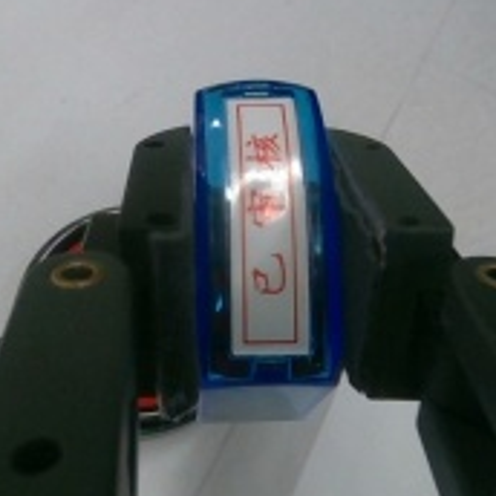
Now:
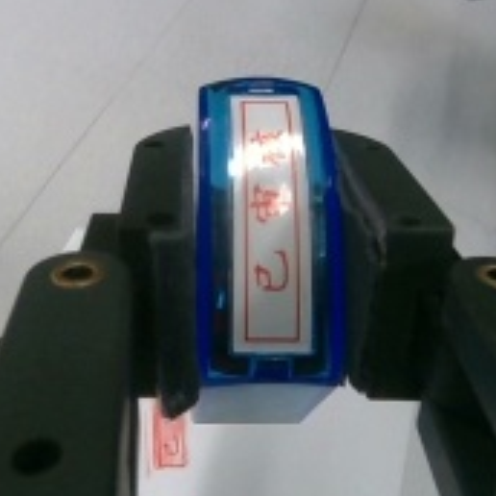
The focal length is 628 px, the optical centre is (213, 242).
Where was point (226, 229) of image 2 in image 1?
moved
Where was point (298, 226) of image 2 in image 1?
moved
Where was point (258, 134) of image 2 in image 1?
moved
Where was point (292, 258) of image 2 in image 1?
moved
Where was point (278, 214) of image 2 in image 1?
moved
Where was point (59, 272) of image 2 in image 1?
on the gripper
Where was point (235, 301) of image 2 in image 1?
moved
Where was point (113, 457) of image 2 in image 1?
on the gripper
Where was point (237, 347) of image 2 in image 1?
moved
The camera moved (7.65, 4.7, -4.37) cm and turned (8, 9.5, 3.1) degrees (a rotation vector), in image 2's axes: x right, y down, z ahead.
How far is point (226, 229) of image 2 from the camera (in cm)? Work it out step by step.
In image 1: it moved, so can't triangulate
Depth by eye ≈ 8.1 cm
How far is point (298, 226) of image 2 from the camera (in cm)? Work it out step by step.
In image 1: it moved, so can't triangulate
Depth by eye ≈ 8.1 cm
